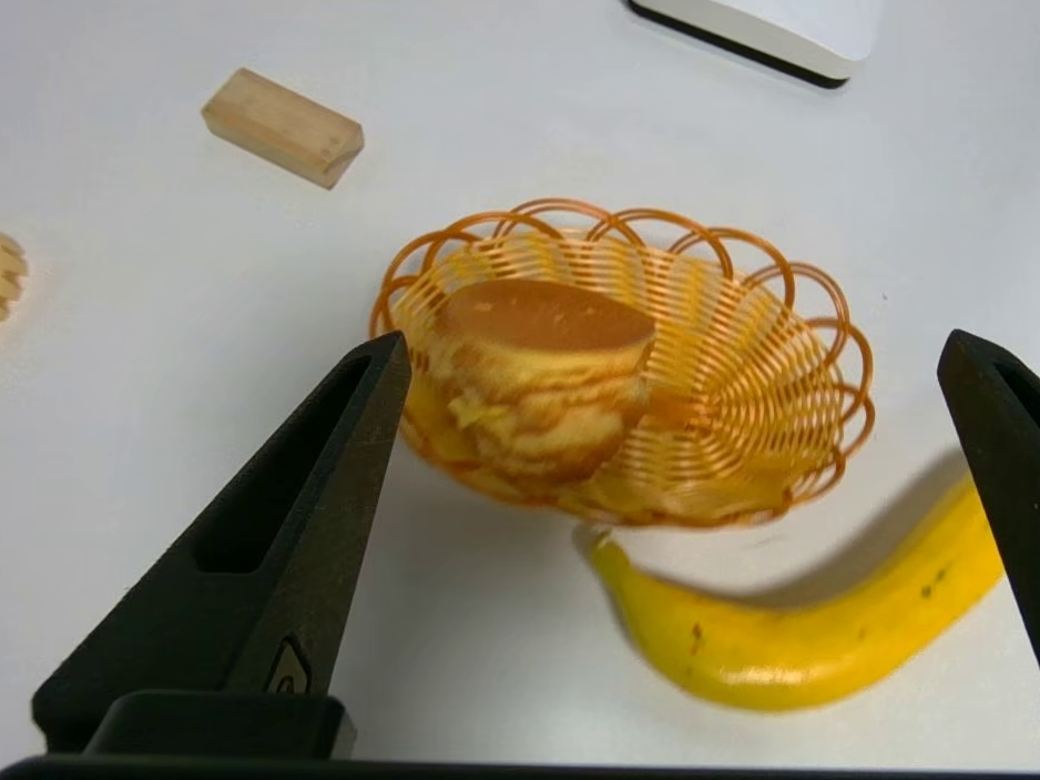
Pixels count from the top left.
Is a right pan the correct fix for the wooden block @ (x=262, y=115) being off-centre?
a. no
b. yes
a.
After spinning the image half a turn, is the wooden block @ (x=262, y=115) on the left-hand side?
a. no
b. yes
a.
